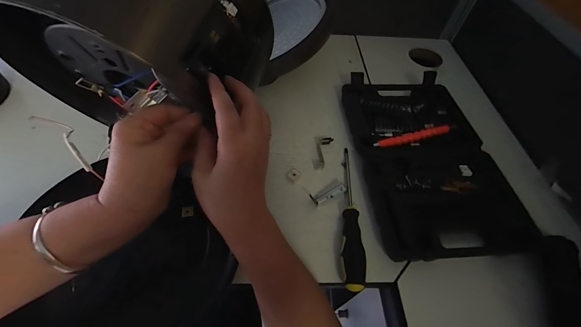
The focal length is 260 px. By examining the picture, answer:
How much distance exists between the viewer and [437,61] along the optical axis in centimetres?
65.4

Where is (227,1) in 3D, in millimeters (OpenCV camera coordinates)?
(-63, -164, 266)

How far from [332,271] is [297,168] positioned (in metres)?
0.162

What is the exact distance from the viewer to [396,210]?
0.366 m

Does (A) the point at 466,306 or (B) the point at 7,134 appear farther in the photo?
(B) the point at 7,134

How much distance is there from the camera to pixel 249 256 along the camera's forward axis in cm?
23.4

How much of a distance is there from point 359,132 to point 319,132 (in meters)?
0.069

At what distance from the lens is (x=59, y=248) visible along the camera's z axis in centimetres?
20.4

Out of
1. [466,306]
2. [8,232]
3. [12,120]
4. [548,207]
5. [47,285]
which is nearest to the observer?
[8,232]

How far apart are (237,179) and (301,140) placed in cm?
25.6

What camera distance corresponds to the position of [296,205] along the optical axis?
38.5 centimetres

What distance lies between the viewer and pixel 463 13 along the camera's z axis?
65.9 cm

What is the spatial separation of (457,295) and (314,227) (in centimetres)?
21.2

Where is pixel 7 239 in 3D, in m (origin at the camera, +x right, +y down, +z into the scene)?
(-0.217, 0.058, 0.201)

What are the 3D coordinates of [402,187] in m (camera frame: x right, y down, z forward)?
(0.172, 0.036, 0.402)

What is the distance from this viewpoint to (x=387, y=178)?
40.4cm

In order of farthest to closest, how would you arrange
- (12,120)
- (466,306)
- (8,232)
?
(12,120)
(466,306)
(8,232)

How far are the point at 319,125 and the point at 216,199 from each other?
30.3 cm

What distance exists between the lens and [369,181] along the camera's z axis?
1.302 ft

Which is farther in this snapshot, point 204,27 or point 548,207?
point 548,207

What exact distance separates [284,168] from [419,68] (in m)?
0.434

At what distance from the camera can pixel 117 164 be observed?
0.212 meters
